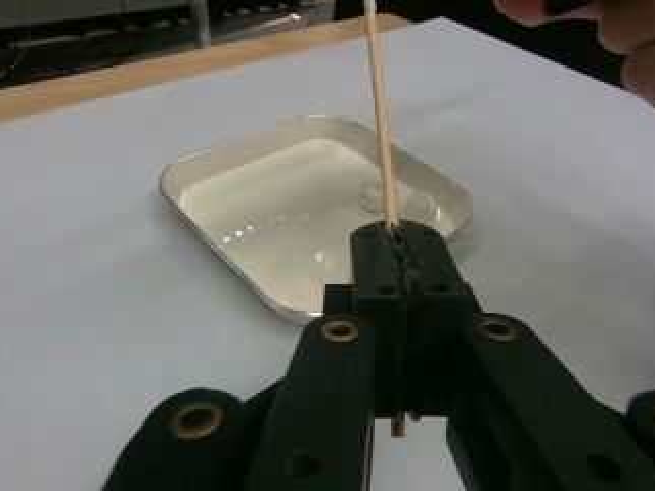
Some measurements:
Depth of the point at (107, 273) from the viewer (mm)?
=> That's 236 millimetres.
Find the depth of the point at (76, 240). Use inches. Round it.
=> It's 10 inches away.
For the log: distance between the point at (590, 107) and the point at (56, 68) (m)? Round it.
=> It comes to 1.85 metres.
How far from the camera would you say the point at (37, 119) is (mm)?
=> About 336 millimetres.
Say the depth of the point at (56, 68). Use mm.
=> About 1683 millimetres from the camera.
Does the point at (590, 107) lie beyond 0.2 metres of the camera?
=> Yes.
